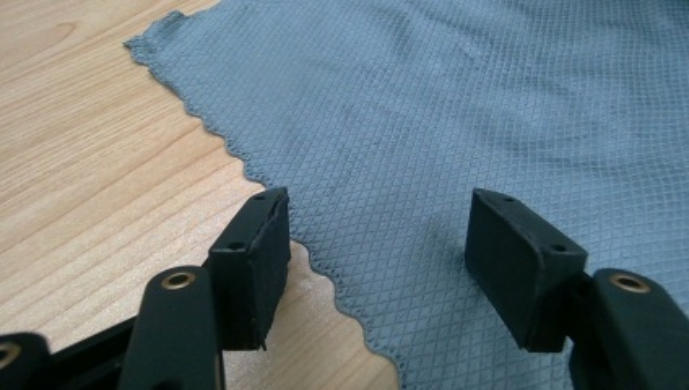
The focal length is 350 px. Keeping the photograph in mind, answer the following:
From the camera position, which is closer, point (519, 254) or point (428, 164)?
point (519, 254)

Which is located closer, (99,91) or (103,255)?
(103,255)

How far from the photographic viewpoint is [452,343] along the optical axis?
0.095 meters

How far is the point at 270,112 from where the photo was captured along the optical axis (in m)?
0.139

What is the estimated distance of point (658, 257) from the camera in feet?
0.354

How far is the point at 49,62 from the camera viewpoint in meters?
0.154

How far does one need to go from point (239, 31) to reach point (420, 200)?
118mm

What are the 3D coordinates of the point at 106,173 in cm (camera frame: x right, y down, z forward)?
(-8.4, -0.8, 12.4)

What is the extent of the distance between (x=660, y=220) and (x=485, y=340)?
0.257 ft

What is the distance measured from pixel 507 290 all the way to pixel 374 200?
0.177 ft

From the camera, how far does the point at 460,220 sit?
0.360 feet

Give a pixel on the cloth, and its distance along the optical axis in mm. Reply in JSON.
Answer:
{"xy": [488, 104], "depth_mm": 140}

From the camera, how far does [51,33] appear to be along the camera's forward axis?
0.538 ft

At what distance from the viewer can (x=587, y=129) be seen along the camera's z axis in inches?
5.23

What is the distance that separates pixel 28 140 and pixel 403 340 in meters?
0.151

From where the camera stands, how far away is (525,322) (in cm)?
6.8

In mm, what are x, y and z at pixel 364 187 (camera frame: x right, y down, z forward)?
(7, -3, 121)

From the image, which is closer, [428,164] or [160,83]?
[428,164]
